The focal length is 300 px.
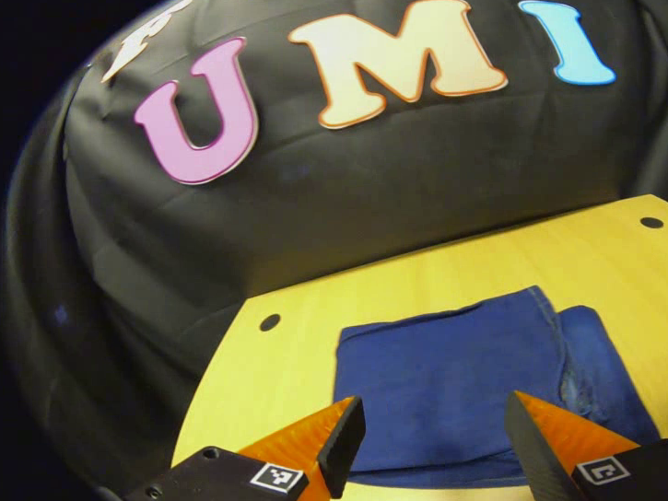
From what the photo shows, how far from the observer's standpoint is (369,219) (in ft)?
1.831

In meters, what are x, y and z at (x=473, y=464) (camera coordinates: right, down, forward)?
(0.103, 0.212, 0.170)

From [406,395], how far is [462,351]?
9.1cm

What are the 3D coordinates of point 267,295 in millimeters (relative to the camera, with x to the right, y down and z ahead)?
(-176, 124, 745)

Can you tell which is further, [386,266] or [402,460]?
[386,266]

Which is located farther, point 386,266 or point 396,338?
point 386,266

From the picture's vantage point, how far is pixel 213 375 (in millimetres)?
542

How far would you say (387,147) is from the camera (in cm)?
47.5

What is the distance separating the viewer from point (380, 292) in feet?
1.763

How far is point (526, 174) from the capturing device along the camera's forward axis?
45.5 cm

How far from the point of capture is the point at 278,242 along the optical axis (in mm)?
613

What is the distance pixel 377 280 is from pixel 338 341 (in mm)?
172

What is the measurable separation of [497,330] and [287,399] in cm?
32.7

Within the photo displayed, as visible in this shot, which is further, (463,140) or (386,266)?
(386,266)

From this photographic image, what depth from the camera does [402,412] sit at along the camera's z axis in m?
0.280

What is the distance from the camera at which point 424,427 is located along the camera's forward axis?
0.241m

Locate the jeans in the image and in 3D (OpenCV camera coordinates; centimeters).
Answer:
(476, 386), at (13.6, 15.7, 24.1)

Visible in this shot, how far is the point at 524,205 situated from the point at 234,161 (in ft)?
1.872
